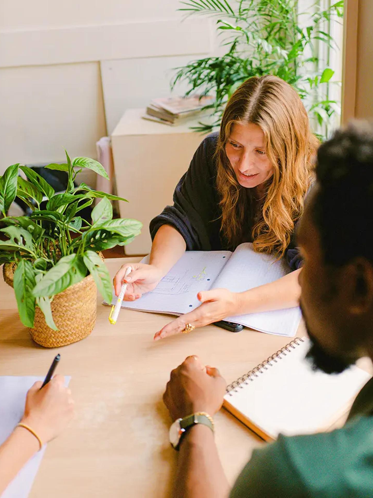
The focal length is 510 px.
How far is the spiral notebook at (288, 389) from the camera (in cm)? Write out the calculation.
Edge pixels: (307, 339), (240, 421)
Real span ~ 17.0 cm
Span in pixels = sqrt((307 - 240)**2 + (421 - 339)**2) = 106 px
Distance from the camera = focal length * real span / span in pixels = 510 * 17.0 / 106 = 81.8 cm
